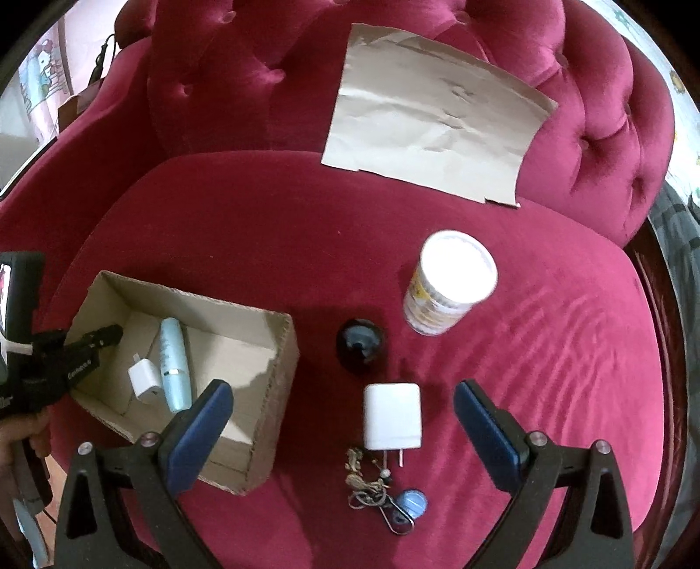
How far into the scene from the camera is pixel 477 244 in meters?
0.19

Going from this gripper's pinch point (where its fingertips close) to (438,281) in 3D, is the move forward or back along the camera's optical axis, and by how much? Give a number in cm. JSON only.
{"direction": "forward", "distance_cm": 5.1}

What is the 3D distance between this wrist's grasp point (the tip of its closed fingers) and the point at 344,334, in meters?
0.07

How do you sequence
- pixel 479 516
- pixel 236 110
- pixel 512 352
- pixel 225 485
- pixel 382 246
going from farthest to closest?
pixel 236 110 → pixel 382 246 → pixel 512 352 → pixel 479 516 → pixel 225 485

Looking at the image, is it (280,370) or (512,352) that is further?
(512,352)

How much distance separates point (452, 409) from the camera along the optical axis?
0.21 meters

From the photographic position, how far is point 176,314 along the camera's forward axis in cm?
21.1

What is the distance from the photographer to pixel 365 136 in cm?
33.6

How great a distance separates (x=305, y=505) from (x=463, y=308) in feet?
0.64

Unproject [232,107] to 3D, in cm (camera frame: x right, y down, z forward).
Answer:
(-19.4, -33.3, 33.7)

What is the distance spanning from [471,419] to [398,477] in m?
0.13

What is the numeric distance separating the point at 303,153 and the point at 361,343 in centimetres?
33.7

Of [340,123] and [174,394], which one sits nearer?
[174,394]

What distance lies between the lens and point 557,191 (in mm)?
337

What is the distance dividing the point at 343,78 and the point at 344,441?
43.4cm

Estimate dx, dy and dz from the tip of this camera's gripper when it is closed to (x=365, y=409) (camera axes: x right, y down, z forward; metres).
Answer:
(0.014, 0.043, 0.062)

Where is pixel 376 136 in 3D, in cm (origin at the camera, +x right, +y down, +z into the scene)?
(4.4, -24.1, 33.5)

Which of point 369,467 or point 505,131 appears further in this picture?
point 505,131

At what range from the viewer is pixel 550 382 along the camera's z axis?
21.8cm

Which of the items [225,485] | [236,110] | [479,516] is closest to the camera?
[225,485]

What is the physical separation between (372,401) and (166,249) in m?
0.29

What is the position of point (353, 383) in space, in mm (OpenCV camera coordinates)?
(6, 67, 217)

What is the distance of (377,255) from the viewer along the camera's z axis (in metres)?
0.28

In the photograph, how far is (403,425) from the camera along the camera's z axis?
181mm

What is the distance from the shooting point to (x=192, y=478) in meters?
0.06

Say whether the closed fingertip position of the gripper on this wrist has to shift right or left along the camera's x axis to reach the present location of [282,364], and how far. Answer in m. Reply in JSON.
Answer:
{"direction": "left", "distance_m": 0.041}

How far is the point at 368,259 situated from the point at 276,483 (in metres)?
0.23
